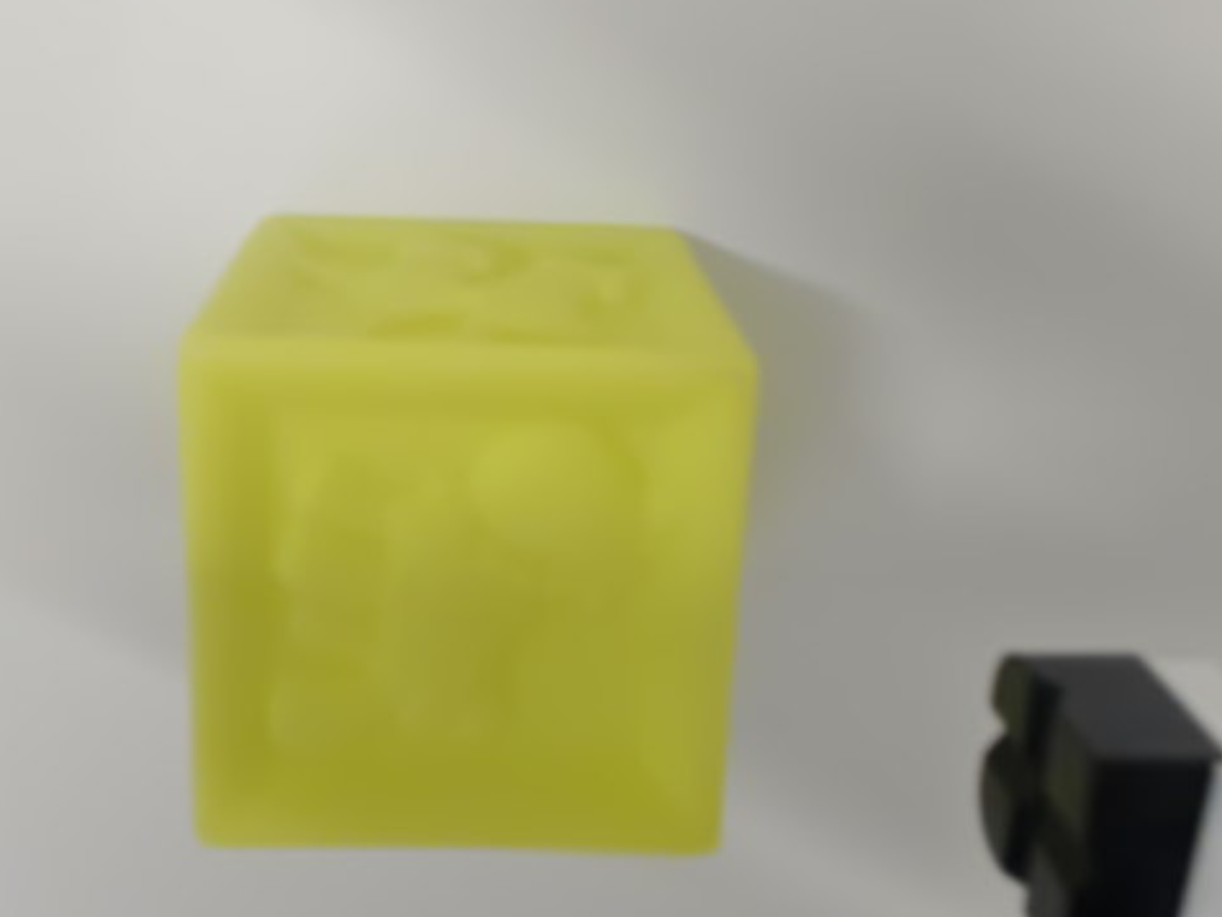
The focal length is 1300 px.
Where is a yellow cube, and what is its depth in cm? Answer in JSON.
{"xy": [465, 435], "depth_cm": 12.1}
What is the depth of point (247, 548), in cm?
12.3
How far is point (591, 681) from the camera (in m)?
0.128
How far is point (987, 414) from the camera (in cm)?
17.4
